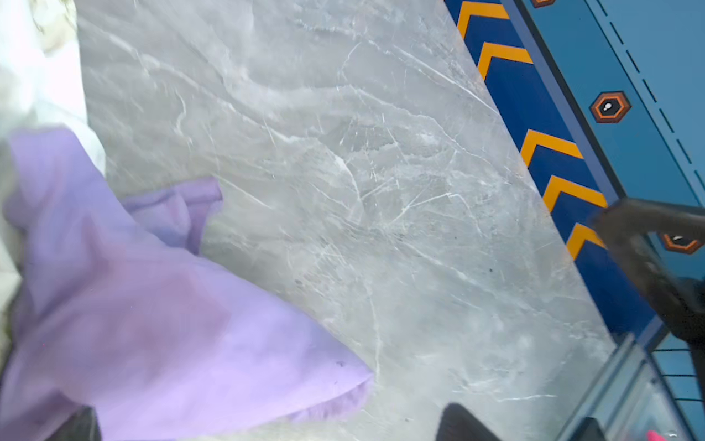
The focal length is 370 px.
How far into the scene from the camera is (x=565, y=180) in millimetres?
705

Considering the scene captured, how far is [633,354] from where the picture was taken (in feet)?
2.257

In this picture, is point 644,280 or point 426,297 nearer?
point 644,280

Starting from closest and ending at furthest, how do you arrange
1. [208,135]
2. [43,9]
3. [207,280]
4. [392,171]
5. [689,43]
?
[207,280]
[43,9]
[208,135]
[392,171]
[689,43]

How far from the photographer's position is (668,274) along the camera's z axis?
18.0cm

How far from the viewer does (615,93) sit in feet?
2.082

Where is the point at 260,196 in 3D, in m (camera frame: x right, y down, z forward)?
(-0.088, -0.021, 0.335)

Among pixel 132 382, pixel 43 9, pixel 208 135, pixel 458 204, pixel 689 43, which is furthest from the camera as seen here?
pixel 689 43

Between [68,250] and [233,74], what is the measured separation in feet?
0.806

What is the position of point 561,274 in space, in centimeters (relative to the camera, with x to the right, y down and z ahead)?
(29.7, 7.4, 62.9)

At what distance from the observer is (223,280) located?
0.193 m

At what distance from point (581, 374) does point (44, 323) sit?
2.075 ft

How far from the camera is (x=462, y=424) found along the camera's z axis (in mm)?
96

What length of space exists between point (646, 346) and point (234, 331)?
757mm

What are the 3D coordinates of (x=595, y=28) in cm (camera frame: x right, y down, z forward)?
(34.4, -26.4, 62.9)

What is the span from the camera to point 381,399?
35.7cm

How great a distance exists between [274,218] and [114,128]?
6.03 inches

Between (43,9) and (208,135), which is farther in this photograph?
(208,135)

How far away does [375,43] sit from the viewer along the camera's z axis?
0.520m

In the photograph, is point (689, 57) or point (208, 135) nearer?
point (208, 135)

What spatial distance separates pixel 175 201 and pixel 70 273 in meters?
0.111

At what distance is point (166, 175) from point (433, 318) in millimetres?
309

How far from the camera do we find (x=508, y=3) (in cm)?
68.9
